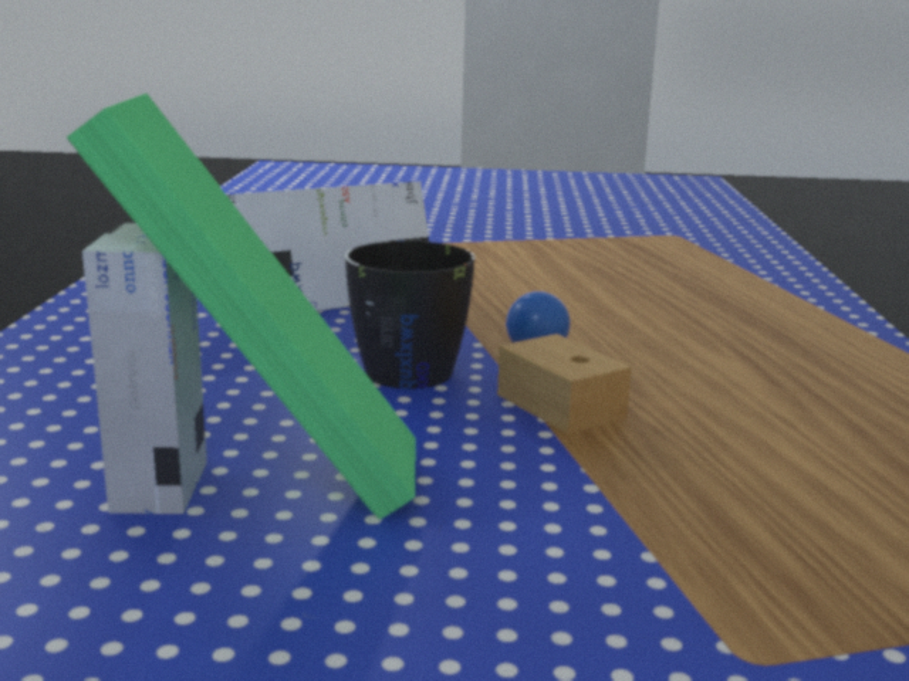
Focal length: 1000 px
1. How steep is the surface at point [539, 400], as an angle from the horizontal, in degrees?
Approximately 90°.
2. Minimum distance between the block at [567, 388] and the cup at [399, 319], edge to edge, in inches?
Approximately 1.2 inches.
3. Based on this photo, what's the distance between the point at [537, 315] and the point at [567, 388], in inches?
Approximately 4.3 inches.
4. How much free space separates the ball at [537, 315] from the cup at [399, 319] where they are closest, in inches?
Approximately 1.5 inches.
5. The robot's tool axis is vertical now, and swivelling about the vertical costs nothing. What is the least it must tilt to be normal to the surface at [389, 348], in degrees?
Approximately 79°.
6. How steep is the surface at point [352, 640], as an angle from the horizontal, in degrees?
Approximately 0°.
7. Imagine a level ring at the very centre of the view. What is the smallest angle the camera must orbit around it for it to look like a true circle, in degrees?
Approximately 71°.
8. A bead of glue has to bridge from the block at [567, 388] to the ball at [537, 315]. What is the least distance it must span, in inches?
Approximately 1.1 inches.
